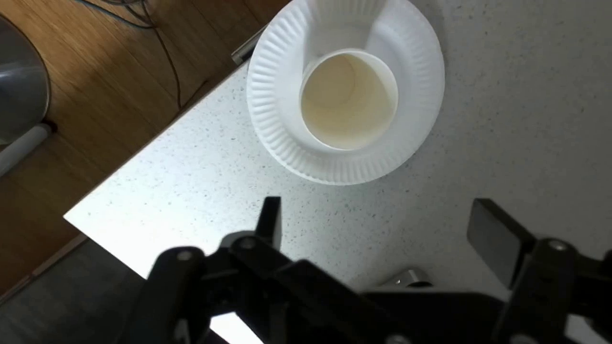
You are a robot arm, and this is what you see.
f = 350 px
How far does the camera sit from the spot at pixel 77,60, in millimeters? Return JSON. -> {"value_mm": 1154}
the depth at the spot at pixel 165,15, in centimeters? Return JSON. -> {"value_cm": 112.3}
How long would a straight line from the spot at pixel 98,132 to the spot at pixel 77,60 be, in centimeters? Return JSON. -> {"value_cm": 24.9}
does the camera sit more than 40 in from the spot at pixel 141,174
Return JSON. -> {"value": false}
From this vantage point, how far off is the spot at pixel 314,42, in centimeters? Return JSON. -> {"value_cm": 38.1}
